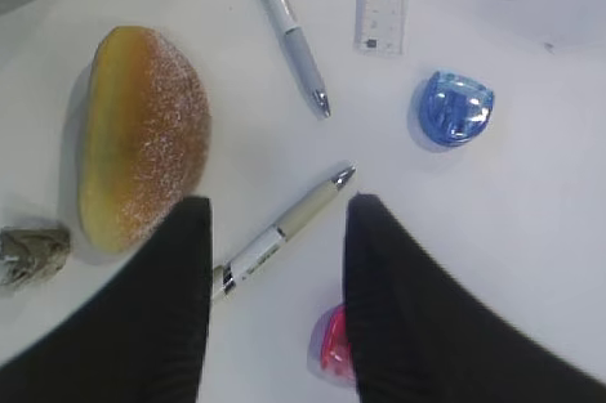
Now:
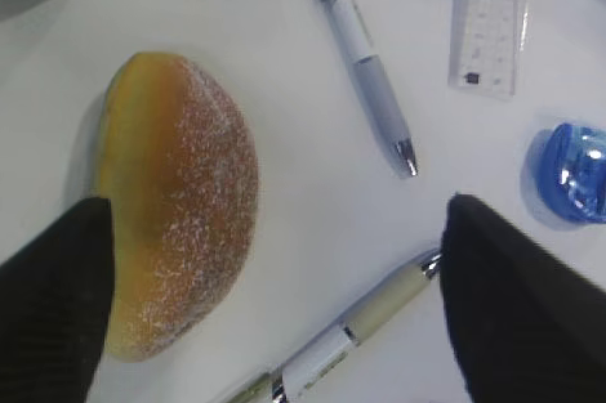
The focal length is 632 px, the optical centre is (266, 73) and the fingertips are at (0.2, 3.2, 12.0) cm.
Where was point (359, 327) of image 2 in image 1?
[287, 227]
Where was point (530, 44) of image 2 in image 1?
[413, 16]
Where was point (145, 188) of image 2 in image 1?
[125, 117]
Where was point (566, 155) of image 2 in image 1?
[437, 95]
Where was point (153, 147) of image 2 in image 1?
[130, 88]
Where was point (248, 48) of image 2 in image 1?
[200, 26]
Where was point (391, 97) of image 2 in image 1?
[309, 57]
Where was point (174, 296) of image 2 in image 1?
[148, 194]
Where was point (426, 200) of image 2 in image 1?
[336, 134]
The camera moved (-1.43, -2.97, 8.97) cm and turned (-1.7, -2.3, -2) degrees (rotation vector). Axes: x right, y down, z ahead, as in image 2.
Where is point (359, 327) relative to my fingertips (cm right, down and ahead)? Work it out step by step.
Same point in image 1: (287, 227)
Lens distortion: small
Corrected for the turn = (287, 227) rotated by (1.7, 2.3, 2) degrees = (307, 209)
Disparity in y = 209 - 327 = -118 px
Pixels from centre = 209 - 73 = 136 px
Depth = (focal length · move down - pixels from centre · move ahead) / disparity = (632 · (-2.97) - 136 · 8.97) / (-118) = (-1877.04 - 1219.92) / (-118) = -3096.96 / (-118) = 26.2 cm
Right of the camera = (x - centre x) · depth / focal length = (359 - 266) · 26.2 / 632 = 3.9 cm
Down from the camera = (y - centre y) · depth / focal length = (327 - 73) · 26.2 / 632 = 10.5 cm
From the fingertips = (right, down, depth) - fingertips = (3.9, 10.5, 26.2) - (0.2, 3.2, 12.0) = (3.7, 7.3, 14.2) cm
Between the fingers? no
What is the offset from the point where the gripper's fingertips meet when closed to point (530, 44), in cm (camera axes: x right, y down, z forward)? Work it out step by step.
Same point in image 1: (413, 16)
Lens distortion: small
Corrected for the turn = (413, 16) rotated by (1.7, 2.3, 2) degrees = (443, 2)
Disparity in x = 443 - 530 = -87 px
Pixels from centre = 443 - 266 = 177 px
Depth = (focal length · move right - pixels from centre · move ahead) / disparity = (632 · (-1.43) - 177 · 8.97) / (-87) = (-903.76 - 1587.69) / (-87) = -2491.45 / (-87) = 28.6 cm
Right of the camera = (x - centre x) · depth / focal length = (530 - 266) · 28.6 / 632 = 11.9 cm
Down from the camera = (y - centre y) · depth / focal length = (44 - 73) · 28.6 / 632 = -1.3 cm
From the fingertips = (right, down, depth) - fingertips = (11.9, -1.3, 28.6) - (0.2, 3.2, 12.0) = (11.7, -4.5, 16.6) cm
Between the fingers? no
